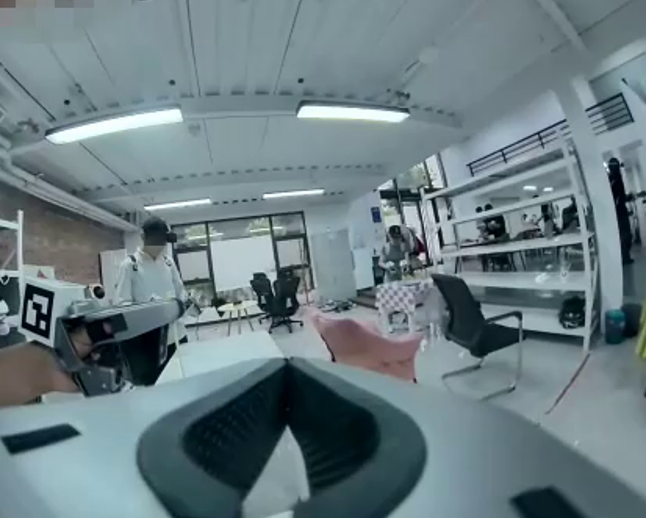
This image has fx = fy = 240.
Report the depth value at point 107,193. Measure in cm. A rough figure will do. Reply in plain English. Close to 257 centimetres.
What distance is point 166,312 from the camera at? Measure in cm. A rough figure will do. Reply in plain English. 20 centimetres.
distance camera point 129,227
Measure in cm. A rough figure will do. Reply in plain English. 351 centimetres, roughly.
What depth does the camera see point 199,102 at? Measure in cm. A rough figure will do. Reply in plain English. Looks like 151 centimetres.
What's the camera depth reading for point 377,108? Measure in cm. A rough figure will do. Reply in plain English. Point 377,108 sits about 174 centimetres away.
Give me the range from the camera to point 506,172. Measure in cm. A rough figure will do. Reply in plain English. Roughly 209 centimetres.
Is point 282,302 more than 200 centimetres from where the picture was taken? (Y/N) Y.
